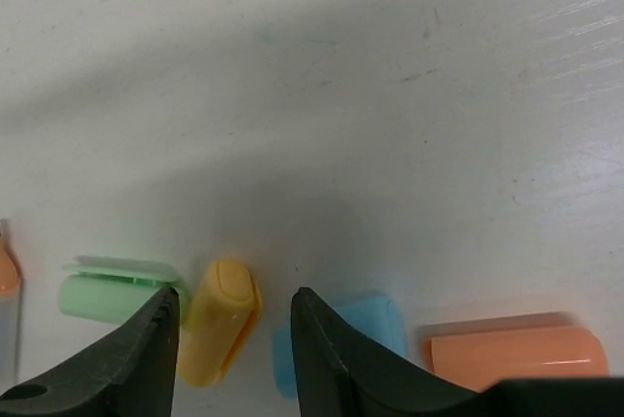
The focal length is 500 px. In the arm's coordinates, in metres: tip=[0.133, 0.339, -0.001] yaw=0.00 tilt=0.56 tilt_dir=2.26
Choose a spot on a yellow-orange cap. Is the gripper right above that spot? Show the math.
Yellow-orange cap: pixel (219, 320)
Going straight down, the gripper lands at: (235, 298)
Gap right in the picture ≈ -0.005 m
Gap up in the picture ≈ -0.007 m
Picture right, in the arm's axes = (cos(yaw), sin(yaw)) = (cos(0.00), sin(0.00)) = (1.000, 0.000)
Picture up, in the arm's axes = (-sin(yaw), cos(yaw)) = (0.000, 1.000)
Move = gap right * picture right + gap up * picture up = -0.005 * (1.000, 0.000) + (-0.007) * (0.000, 1.000) = (-0.005, -0.007) m
Goal = tip + move = (0.133, 0.339) + (-0.005, -0.007) = (0.128, 0.332) m
Distance to move = sqrt((-0.005)^2 + (-0.007)^2) = 0.009 m
Lined up (within 0.02 m)? 0.009 < 0.02, so yes
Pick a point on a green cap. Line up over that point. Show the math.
Green cap: pixel (112, 292)
Going straight down, the gripper lands at: (235, 298)
Gap right in the picture ≈ -0.043 m
Gap up in the picture ≈ -0.006 m
Picture right, in the arm's axes = (cos(yaw), sin(yaw)) = (cos(0.00), sin(0.00)) = (1.000, 0.000)
Picture up, in the arm's axes = (-sin(yaw), cos(yaw)) = (0.000, 1.000)
Move = gap right * picture right + gap up * picture up = -0.043 * (1.000, 0.000) + (-0.006) * (0.000, 1.000) = (-0.043, -0.006) m
Goal = tip + move = (0.133, 0.339) + (-0.043, -0.006) = (0.090, 0.333) m
Distance to move = sqrt((-0.043)^2 + (-0.006)^2) = 0.043 m
Already lined up (within 0.02 m)? 0.043 >= 0.02, so no
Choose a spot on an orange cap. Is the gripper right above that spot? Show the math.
Orange cap: pixel (512, 355)
Going straight down, the gripper lands at: (235, 298)
Gap right in the picture ≈ 0.075 m
Gap up in the picture ≈ -0.001 m
Picture right, in the arm's axes = (cos(yaw), sin(yaw)) = (cos(0.00), sin(0.00)) = (1.000, 0.000)
Picture up, in the arm's axes = (-sin(yaw), cos(yaw)) = (0.000, 1.000)
Move = gap right * picture right + gap up * picture up = 0.075 * (1.000, 0.000) + (-0.001) * (0.000, 1.000) = (0.075, -0.001) m
Goal = tip + move = (0.133, 0.339) + (0.075, -0.001) = (0.208, 0.338) m
Distance to move = sqrt(0.075^2 + (-0.001)^2) = 0.075 m
Lined up (within 0.02 m)? 0.075 >= 0.02, so no
